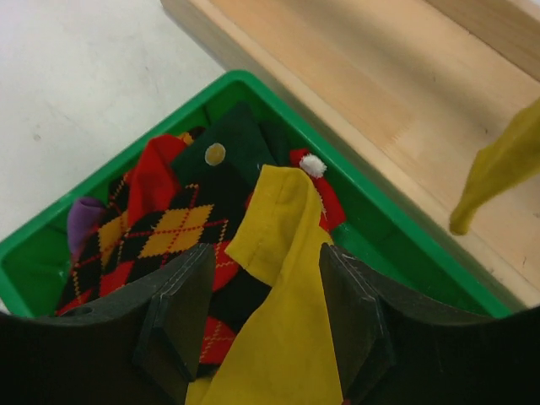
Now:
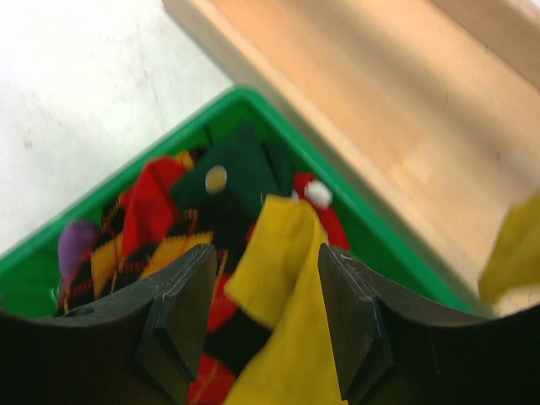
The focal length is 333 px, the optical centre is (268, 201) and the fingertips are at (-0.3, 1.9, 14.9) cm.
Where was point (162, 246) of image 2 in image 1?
[165, 218]
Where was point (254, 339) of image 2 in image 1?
[255, 293]
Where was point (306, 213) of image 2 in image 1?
[301, 178]
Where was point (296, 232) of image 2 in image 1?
[292, 198]
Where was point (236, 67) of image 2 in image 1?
[232, 57]
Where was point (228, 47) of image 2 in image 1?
[223, 38]
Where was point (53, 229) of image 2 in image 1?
[62, 205]
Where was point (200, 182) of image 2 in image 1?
[200, 158]
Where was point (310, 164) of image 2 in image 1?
[304, 139]
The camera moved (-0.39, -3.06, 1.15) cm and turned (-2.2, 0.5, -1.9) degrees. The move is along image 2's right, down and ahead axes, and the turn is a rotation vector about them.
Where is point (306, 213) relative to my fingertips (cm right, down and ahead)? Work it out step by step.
In image 1: (301, 178)
Lens distortion: small
Without the rotation = (301, 178) rotated by (2.2, -0.5, 1.9) degrees = (299, 166)
Disparity in y = 166 - 213 = -47 px
Pixels from centre = 166 - 201 = -35 px
Depth = (focal length * move down - pixels from centre * move ahead) / disparity = (333 * (-3.06) - (-35) * 1.15) / (-47) = (-1018.98 - (-40.25)) / (-47) = -978.73 / (-47) = 20.8 cm
Right of the camera = (x - centre x) * depth / focal length = (306 - 268) * 20.8 / 333 = 2.4 cm
Down from the camera = (y - centre y) * depth / focal length = (213 - 201) * 20.8 / 333 = 0.7 cm
From the fingertips = (right, down, depth) - fingertips = (2.4, 0.7, 20.8) - (-0.3, 1.9, 14.9) = (2.7, -1.2, 5.9) cm
Is that point where the fingertips would close? no
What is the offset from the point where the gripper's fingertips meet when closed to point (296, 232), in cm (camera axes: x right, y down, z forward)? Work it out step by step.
In image 1: (292, 198)
Lens distortion: small
Without the rotation = (292, 198) rotated by (2.2, -0.5, 1.9) degrees = (289, 186)
Disparity in y = 186 - 232 = -46 px
Pixels from centre = 186 - 201 = -15 px
Depth = (focal length * move down - pixels from centre * move ahead) / disparity = (333 * (-3.06) - (-15) * 1.15) / (-46) = (-1018.98 - (-17.25)) / (-46) = -1001.73 / (-46) = 21.8 cm
Right of the camera = (x - centre x) * depth / focal length = (296 - 268) * 21.8 / 333 = 1.8 cm
Down from the camera = (y - centre y) * depth / focal length = (232 - 201) * 21.8 / 333 = 2.0 cm
From the fingertips = (right, down, depth) - fingertips = (1.8, 2.0, 21.8) - (-0.3, 1.9, 14.9) = (2.1, 0.1, 6.9) cm
Is that point where the fingertips would close? no
